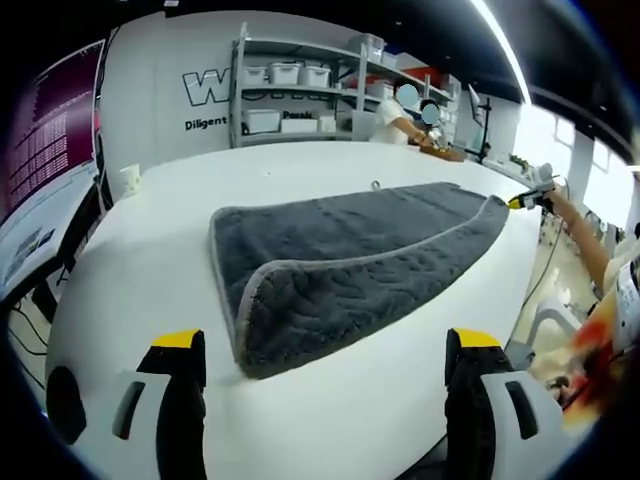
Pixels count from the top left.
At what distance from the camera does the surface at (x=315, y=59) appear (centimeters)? I'd say 217 cm.
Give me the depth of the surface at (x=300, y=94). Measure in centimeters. I'd say 242 cm.
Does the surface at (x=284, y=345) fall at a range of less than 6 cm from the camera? no
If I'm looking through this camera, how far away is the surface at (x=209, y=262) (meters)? 0.23 m.
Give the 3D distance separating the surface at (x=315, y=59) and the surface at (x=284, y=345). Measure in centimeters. 330 cm or so.
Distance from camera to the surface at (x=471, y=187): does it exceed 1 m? no
